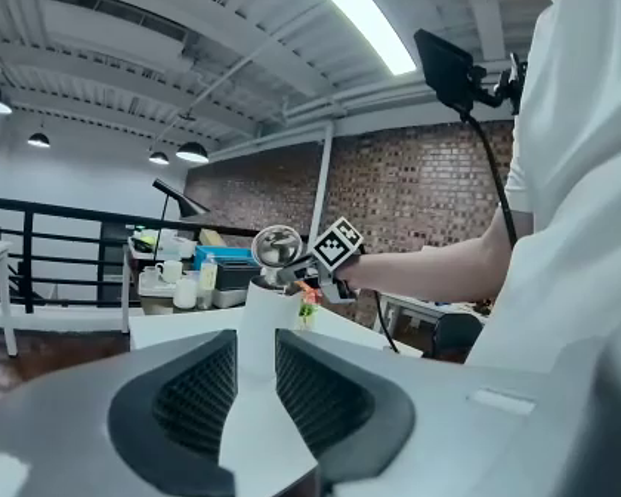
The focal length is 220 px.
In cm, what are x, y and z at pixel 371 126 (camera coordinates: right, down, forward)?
(80.9, -146.9, 254.0)

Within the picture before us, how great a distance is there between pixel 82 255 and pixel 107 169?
2.538 metres

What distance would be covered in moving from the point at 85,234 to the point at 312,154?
5009 millimetres

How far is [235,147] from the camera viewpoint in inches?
164.06

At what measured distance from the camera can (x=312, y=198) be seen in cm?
313.1

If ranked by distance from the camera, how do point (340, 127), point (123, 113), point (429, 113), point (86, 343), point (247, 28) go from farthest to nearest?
point (123, 113)
point (340, 127)
point (429, 113)
point (247, 28)
point (86, 343)

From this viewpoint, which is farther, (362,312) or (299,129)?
(299,129)

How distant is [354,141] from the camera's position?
270.0cm

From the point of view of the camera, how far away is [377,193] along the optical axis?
2.529m

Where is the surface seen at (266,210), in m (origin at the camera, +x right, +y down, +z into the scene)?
(-0.740, -0.649, 3.753)

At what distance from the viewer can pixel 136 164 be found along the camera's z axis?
451.8 cm

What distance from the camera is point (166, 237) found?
103.6cm

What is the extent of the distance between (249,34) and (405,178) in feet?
7.063

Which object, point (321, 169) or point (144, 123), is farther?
point (144, 123)

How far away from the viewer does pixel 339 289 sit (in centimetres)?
47.4

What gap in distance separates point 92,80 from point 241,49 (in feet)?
8.036

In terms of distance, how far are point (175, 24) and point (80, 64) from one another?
1926 mm

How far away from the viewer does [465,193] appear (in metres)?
1.970

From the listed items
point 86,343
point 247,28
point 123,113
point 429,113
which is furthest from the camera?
point 123,113

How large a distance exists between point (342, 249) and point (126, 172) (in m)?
6.515

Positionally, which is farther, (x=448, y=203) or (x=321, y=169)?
(x=321, y=169)

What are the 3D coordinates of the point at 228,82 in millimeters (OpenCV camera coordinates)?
(-939, -2079, 2189)

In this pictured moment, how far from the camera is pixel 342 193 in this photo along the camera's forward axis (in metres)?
2.810
